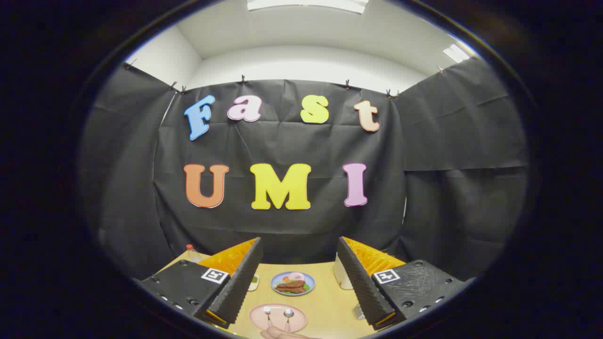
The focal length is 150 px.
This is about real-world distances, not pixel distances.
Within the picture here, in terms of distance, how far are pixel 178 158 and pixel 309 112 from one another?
3.097 ft

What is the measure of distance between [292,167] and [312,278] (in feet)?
2.267

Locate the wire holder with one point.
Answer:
(358,311)

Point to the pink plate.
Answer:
[278, 318]

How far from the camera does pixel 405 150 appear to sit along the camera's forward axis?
89.4cm

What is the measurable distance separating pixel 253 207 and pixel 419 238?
106.9 centimetres

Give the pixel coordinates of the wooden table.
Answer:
(330,301)

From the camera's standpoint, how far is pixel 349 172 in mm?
898

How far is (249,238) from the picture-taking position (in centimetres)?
77.2

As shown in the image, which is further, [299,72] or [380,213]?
[299,72]

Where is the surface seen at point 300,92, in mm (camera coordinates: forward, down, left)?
(930, -654, 35)

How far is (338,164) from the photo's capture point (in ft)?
2.962

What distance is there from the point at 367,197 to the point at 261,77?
128.7cm

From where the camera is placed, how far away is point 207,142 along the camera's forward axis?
31.11 inches

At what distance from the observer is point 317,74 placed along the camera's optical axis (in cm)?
99.2

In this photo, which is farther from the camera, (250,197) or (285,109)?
(285,109)

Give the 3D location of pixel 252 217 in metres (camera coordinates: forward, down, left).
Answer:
(0.793, 0.291, 0.304)

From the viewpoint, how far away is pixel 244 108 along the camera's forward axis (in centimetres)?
85.2

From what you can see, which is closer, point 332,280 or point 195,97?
point 332,280

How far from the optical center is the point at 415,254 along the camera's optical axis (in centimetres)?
65.2
